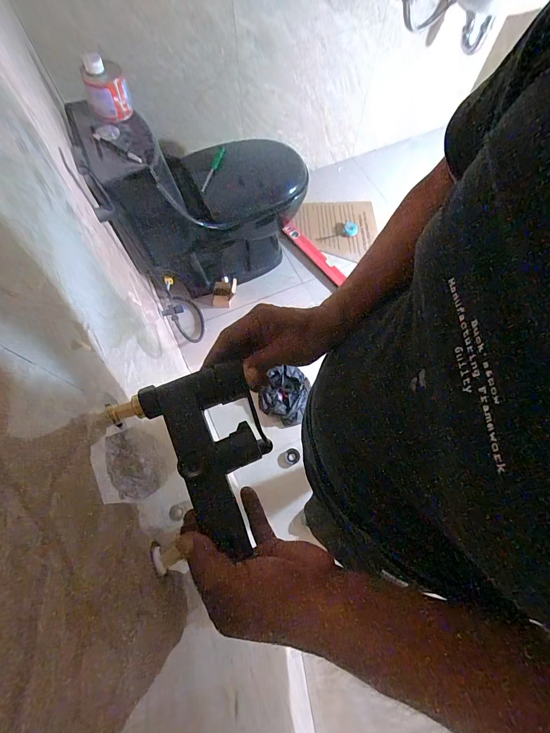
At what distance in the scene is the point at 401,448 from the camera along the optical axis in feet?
1.263

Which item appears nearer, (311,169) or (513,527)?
(513,527)

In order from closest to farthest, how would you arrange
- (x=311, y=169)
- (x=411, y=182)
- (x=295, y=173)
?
(x=295, y=173) < (x=311, y=169) < (x=411, y=182)

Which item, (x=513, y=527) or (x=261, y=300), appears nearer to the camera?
(x=513, y=527)

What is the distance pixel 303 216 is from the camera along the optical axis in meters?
1.514

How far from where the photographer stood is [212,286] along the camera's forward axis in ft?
4.526

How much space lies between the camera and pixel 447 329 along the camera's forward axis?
0.370 meters

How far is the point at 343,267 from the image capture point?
4.957ft

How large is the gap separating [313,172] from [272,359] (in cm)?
167.2

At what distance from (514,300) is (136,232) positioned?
3.215ft

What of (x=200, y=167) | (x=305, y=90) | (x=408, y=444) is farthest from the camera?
(x=305, y=90)

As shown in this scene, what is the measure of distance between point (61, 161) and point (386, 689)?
834 mm

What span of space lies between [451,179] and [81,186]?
702 millimetres

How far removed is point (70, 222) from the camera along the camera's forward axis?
0.502 m

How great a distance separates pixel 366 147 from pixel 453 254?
177.0 cm

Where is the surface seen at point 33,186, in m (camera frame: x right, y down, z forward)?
(-0.282, -0.211, 0.395)

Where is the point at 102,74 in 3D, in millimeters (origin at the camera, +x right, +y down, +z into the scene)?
(-411, -698, 807)

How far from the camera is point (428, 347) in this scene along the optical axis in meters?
0.381

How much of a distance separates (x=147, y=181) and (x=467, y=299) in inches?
33.11

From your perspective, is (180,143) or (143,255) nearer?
(143,255)

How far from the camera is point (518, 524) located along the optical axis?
305mm

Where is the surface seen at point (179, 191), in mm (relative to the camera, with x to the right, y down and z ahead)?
(-281, -515, 994)

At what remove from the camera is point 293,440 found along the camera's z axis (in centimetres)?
133.8
